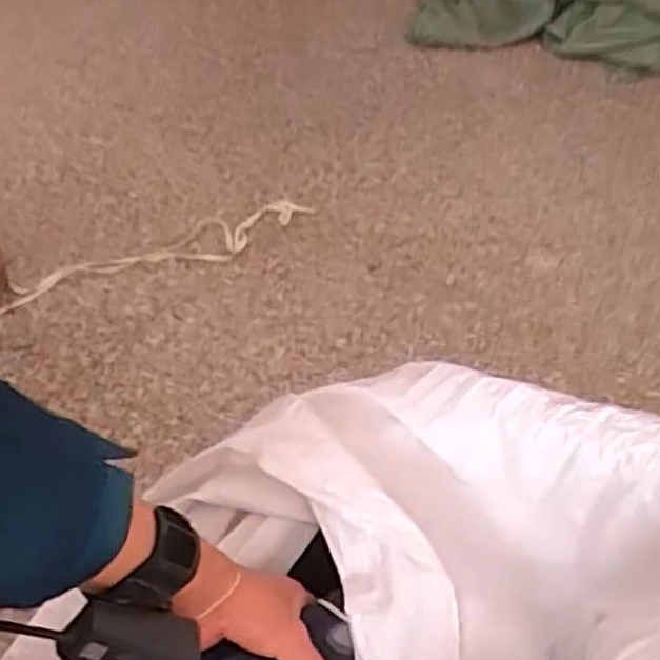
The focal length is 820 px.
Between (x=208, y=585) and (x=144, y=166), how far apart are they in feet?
2.79

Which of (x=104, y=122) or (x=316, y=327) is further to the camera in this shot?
(x=104, y=122)

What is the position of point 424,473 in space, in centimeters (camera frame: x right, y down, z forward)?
(7.3, 11.1, 61.7)

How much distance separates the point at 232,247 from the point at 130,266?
12.7 cm

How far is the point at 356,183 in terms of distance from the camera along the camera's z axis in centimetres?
112.2

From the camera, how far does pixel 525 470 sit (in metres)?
0.58

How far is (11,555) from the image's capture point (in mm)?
350

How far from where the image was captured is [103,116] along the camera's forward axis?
1.31m

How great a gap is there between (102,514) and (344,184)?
0.79 metres

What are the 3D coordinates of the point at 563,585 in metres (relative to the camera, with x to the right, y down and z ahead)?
(0.166, 0.182, 0.555)

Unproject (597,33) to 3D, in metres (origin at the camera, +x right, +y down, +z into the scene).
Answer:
(0.416, -0.455, 1.294)

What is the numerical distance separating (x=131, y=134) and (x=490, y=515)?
88.1 centimetres

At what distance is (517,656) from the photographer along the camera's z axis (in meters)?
0.52

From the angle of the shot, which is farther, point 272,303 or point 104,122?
point 104,122

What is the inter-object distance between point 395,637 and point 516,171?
0.78m

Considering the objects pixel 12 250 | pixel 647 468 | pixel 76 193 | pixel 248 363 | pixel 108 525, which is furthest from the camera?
pixel 76 193

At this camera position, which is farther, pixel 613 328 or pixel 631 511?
pixel 613 328

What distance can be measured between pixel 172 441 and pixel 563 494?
17.27 inches

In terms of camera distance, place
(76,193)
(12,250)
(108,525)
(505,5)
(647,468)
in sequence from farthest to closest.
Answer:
(505,5), (76,193), (12,250), (647,468), (108,525)

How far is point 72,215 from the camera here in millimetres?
1129

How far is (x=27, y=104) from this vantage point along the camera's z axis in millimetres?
1352

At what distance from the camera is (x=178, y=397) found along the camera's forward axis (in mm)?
902

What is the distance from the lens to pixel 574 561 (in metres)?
0.56
